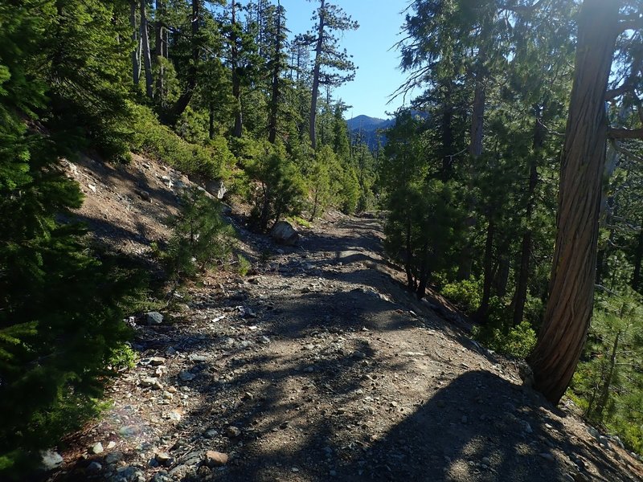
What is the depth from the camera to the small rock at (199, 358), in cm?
500.8
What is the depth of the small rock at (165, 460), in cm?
323.4
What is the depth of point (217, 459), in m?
3.197
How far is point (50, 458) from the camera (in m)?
2.883
